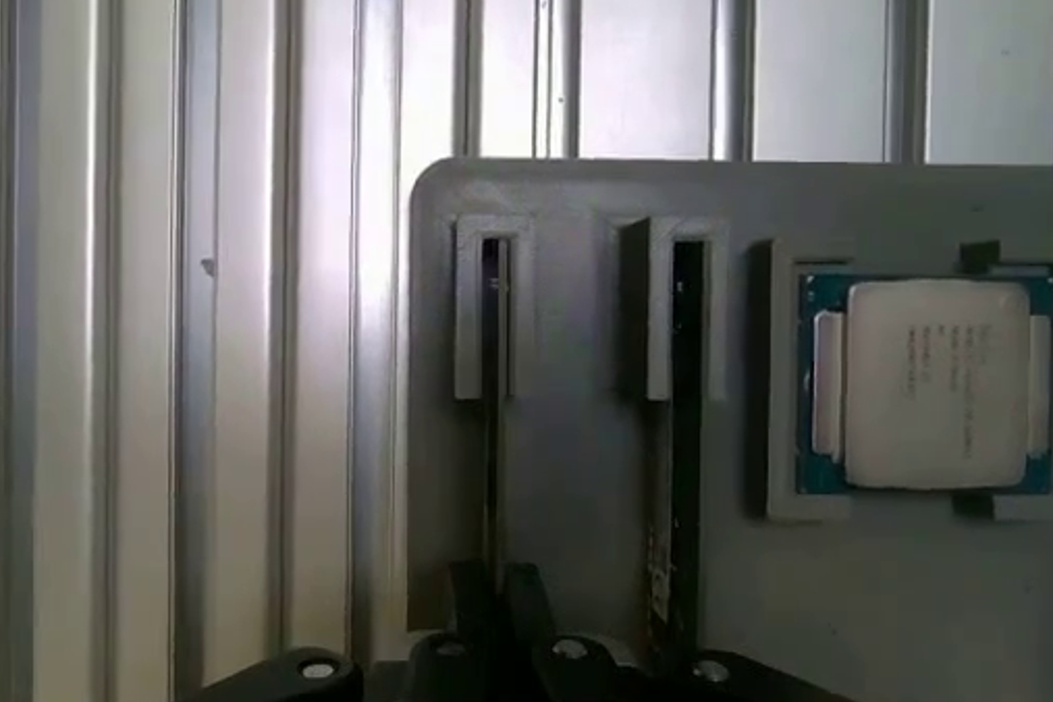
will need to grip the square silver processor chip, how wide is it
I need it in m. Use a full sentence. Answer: The estimated width of the square silver processor chip is 0.037 m.
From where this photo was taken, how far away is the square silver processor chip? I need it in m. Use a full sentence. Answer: The square silver processor chip sits 0.161 m from the camera.
